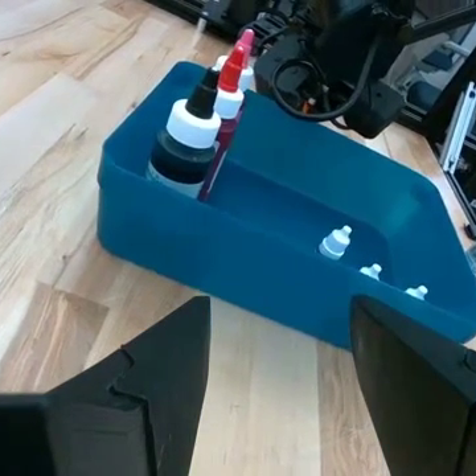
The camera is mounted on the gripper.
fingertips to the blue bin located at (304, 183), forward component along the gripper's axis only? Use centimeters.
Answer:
31.1 centimeters.
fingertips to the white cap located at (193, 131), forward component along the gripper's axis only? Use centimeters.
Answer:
13.7 centimeters.
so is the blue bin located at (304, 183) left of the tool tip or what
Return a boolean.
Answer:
False
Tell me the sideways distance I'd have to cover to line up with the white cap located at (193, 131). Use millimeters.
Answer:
Left 38 millimeters.
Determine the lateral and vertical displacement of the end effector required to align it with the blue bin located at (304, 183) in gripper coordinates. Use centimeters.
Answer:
Right 4.6 centimeters / down 3.2 centimeters.
